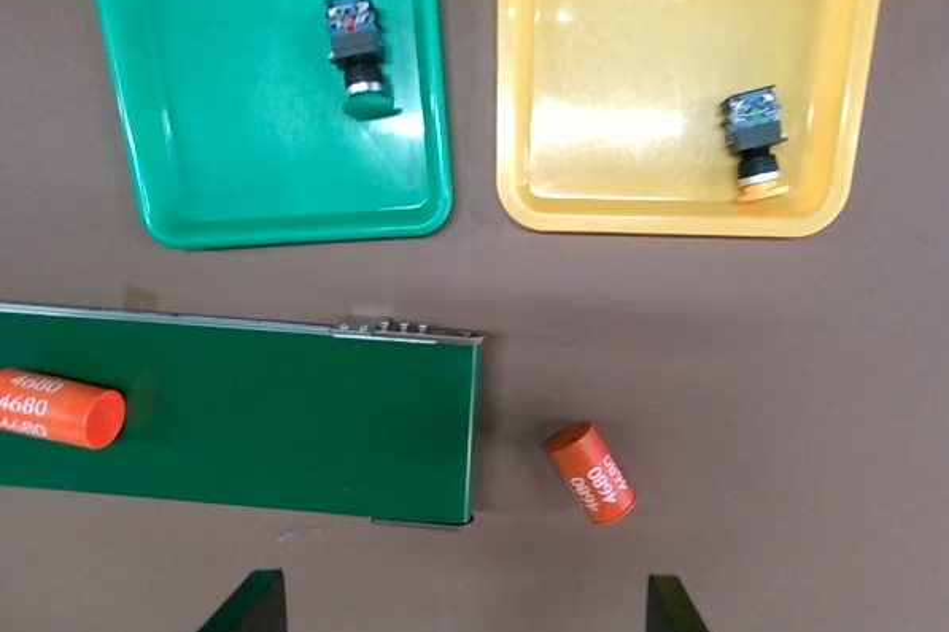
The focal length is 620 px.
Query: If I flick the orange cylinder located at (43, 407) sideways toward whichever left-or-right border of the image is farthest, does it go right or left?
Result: Right.
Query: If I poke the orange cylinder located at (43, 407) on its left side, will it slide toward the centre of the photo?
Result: Yes.
